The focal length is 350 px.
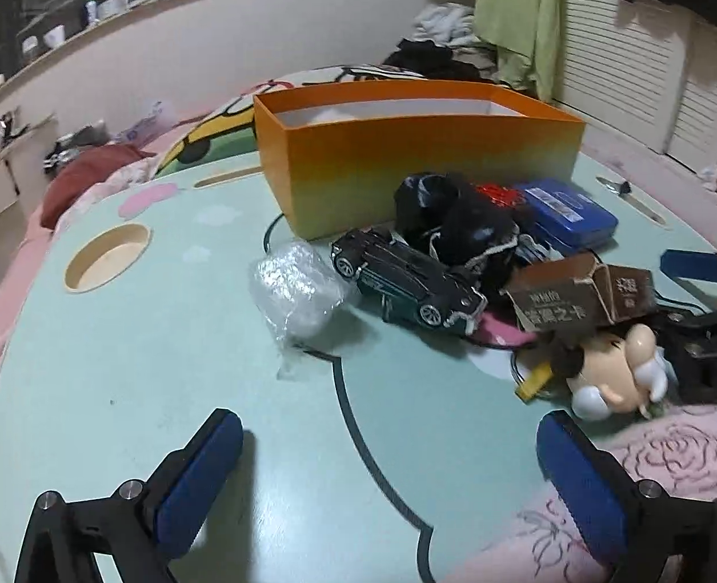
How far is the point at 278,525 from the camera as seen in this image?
0.241ft

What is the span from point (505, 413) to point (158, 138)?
1.405 meters

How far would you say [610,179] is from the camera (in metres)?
0.235

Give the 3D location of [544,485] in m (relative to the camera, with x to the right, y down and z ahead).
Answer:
(0.050, 0.053, 0.076)

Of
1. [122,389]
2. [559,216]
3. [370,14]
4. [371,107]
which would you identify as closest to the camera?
[122,389]

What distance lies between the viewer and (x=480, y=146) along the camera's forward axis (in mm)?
165

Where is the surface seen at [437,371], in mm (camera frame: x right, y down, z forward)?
(25, 25, 108)

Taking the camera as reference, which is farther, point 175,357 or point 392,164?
point 392,164

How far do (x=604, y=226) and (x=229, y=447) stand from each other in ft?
0.625

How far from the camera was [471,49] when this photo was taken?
1.061 m

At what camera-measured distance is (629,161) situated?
2.531 feet

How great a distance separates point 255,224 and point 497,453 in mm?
154

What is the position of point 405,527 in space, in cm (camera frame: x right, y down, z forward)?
(1.1, 5.8, 7.2)

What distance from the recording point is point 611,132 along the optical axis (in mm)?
805

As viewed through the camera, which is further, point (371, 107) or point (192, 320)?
point (371, 107)

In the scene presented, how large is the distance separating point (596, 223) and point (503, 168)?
2.43 inches

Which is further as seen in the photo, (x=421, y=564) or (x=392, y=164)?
(x=392, y=164)

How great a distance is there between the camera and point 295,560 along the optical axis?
0.066 meters

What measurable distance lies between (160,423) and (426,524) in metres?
0.086

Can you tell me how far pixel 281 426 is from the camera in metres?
0.096

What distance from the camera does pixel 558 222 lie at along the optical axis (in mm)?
151

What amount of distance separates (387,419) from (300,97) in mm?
224

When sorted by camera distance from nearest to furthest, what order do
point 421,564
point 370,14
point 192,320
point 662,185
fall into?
1. point 421,564
2. point 192,320
3. point 662,185
4. point 370,14
